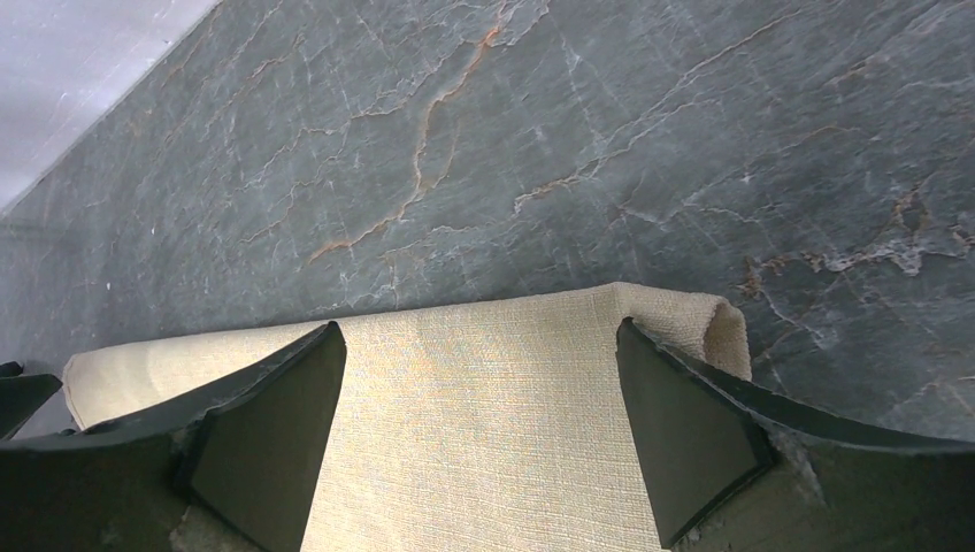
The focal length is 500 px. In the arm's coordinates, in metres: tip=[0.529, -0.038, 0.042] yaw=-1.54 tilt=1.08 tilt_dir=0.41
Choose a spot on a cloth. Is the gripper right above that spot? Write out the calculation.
Cloth: at (482, 453)
Spot straight below the gripper: (525, 331)
Offset right in the image ~ -0.022 m
Offset up in the image ~ -0.046 m
Image right, in the arm's axes = (cos(yaw), sin(yaw)) = (cos(-1.54), sin(-1.54)) = (0.031, -1.000)
Image up, in the arm's axes = (-sin(yaw), cos(yaw)) = (1.000, 0.031)
Move = offset right * image right + offset up * image up = -0.022 * (0.031, -1.000) + (-0.046) * (1.000, 0.031) = (-0.047, 0.021) m
Goal = tip + move = (0.529, -0.038) + (-0.047, 0.021) = (0.482, -0.017) m
Distance to move = sqrt((-0.047)**2 + 0.021**2) = 0.051 m
Lined up (within 0.02 m)? 0.051 >= 0.02, so no
